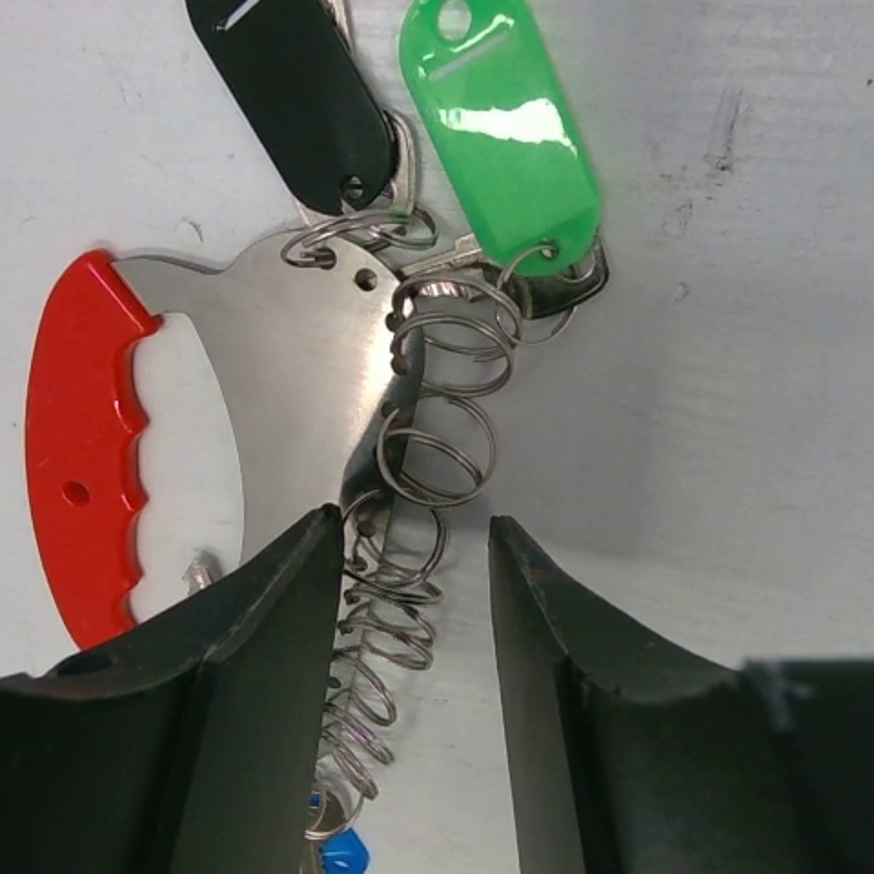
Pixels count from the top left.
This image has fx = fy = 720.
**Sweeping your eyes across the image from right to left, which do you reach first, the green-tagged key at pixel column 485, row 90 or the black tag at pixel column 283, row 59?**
the green-tagged key

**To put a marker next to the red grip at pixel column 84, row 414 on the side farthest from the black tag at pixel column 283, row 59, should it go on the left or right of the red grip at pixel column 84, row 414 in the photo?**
left

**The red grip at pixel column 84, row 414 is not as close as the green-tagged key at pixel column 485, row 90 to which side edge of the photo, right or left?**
right

